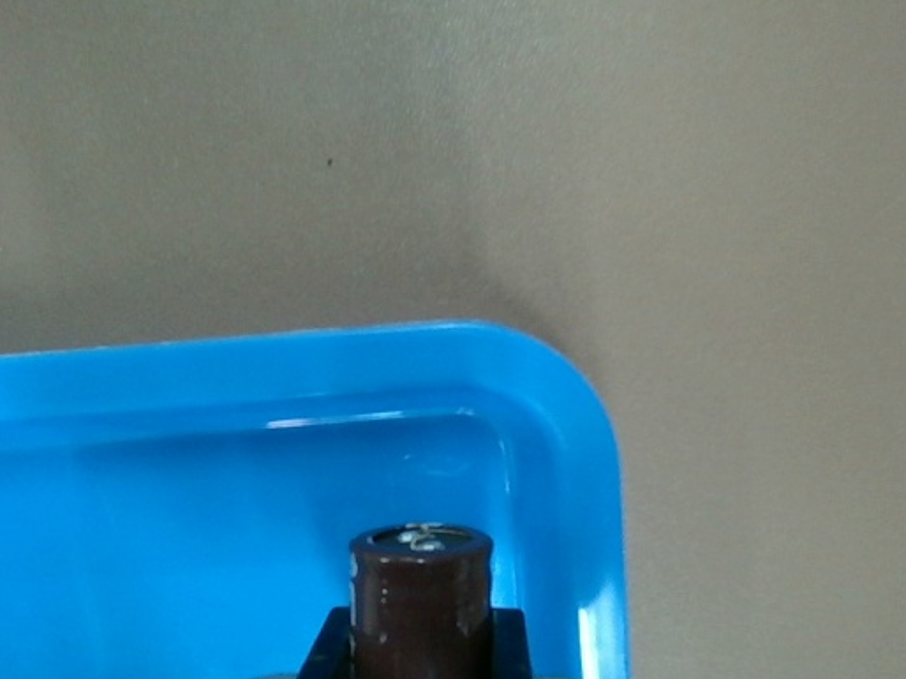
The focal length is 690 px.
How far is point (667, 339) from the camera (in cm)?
18.2
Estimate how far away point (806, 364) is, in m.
0.184
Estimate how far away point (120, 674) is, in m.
0.187
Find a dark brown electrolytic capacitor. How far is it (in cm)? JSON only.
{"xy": [420, 574], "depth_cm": 12.7}
